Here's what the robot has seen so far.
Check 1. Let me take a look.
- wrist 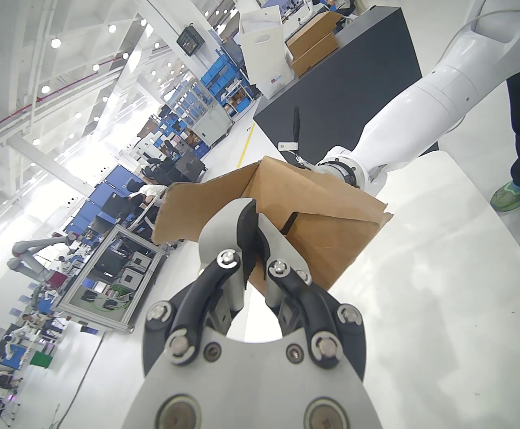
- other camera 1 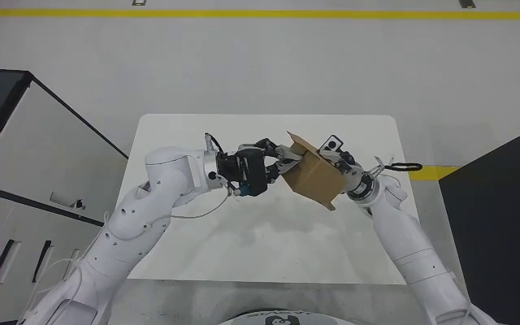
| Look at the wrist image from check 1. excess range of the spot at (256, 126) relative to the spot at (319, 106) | 3.26 m |
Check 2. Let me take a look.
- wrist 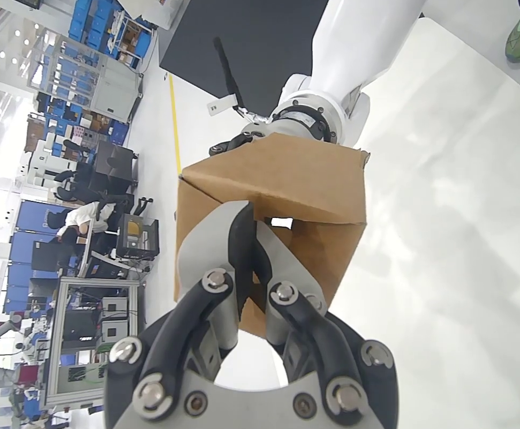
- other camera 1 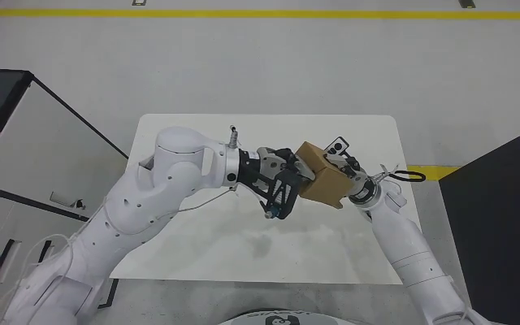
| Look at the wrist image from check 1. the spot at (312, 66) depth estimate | 0.87 m |
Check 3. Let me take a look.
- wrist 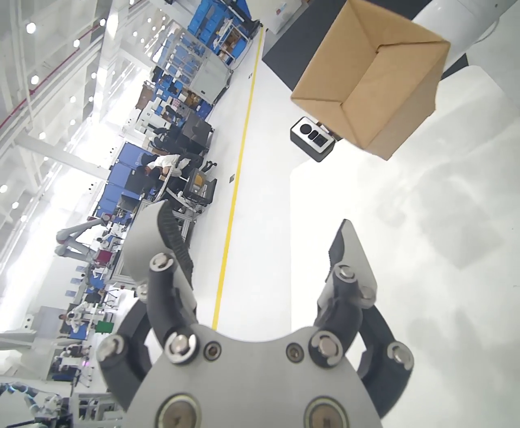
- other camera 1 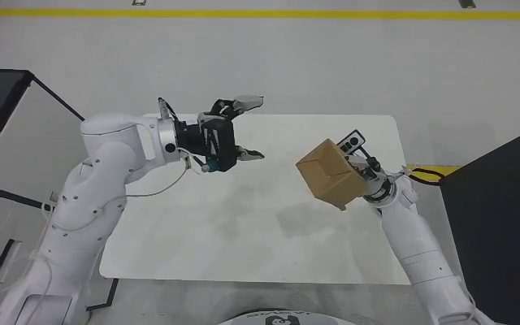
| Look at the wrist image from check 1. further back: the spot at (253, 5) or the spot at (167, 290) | the spot at (253, 5) |
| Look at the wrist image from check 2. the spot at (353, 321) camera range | 0.44 m |
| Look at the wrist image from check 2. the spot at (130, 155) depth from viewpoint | 4.46 m |
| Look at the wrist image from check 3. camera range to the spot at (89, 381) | 5.71 m |
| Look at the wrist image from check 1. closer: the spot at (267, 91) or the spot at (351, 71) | the spot at (351, 71) |
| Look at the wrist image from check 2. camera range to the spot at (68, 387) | 2.14 m |
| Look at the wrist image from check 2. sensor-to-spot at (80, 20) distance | 5.35 m |
